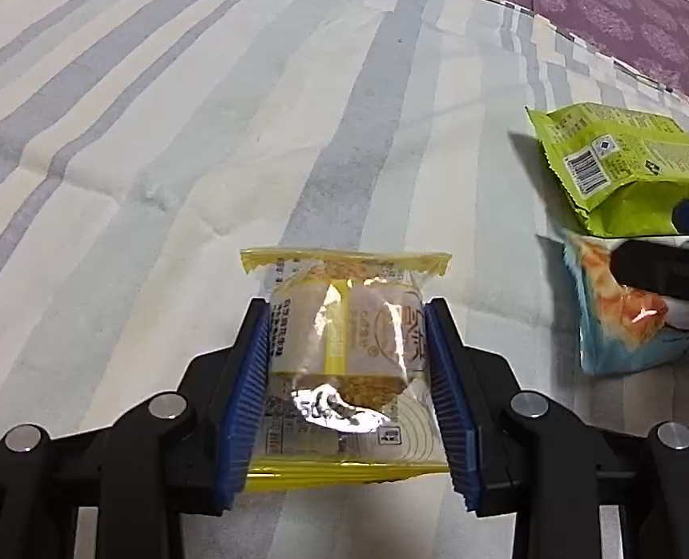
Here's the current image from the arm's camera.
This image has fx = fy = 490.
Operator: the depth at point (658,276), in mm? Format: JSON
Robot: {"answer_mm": 144}
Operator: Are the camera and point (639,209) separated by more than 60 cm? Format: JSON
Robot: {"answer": false}
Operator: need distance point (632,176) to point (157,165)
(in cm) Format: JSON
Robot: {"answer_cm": 23.1}
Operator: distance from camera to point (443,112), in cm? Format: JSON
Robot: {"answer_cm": 27.0}
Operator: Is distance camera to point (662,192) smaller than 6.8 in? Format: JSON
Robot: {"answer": false}
